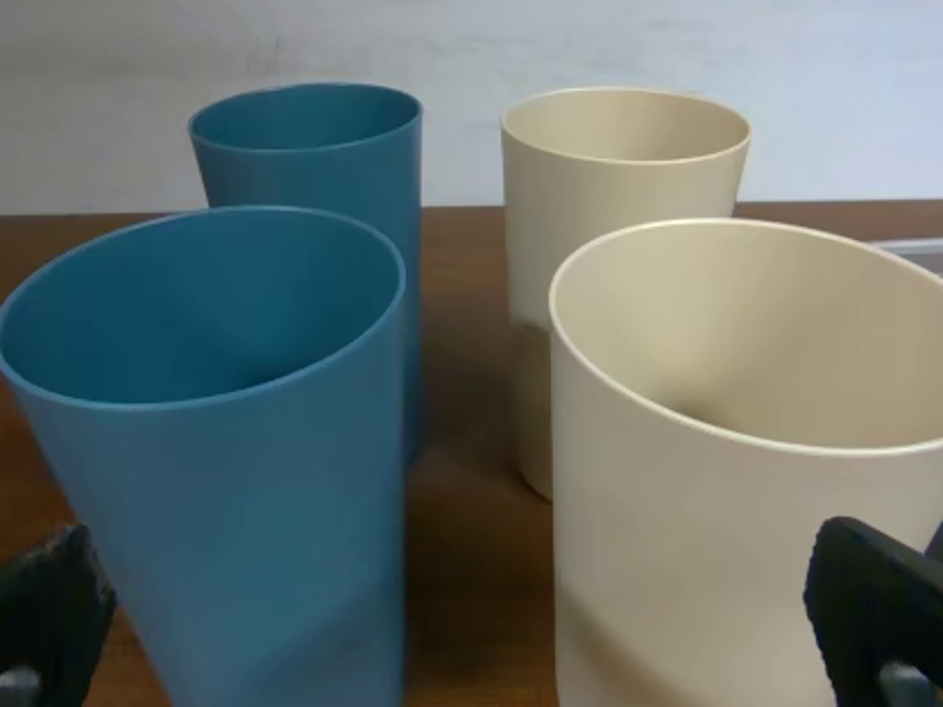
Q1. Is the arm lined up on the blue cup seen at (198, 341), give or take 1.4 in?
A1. no

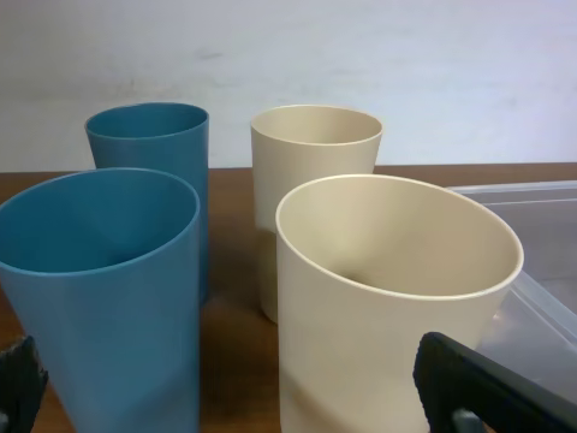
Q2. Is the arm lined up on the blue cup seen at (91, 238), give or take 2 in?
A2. no

